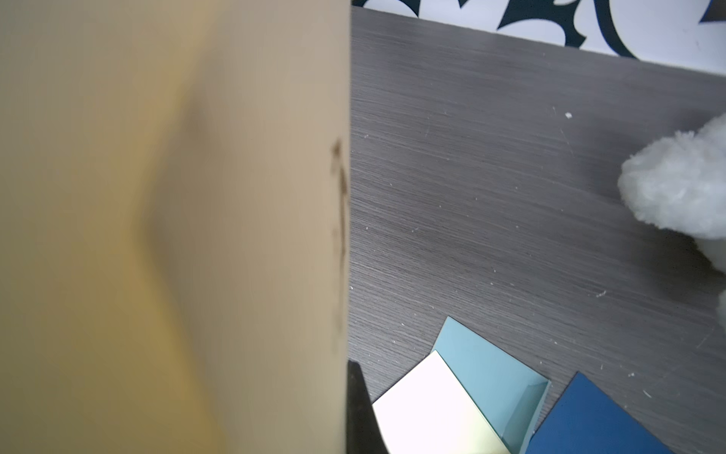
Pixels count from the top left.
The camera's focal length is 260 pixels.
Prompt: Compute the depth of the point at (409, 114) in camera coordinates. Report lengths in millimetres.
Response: 360

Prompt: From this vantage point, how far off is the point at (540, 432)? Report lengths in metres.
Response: 0.248

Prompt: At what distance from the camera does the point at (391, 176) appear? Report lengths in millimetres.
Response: 335

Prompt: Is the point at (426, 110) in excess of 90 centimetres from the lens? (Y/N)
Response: N

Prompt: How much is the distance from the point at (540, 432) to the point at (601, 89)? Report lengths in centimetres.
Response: 39.3

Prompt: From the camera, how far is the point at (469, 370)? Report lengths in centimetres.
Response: 26.6

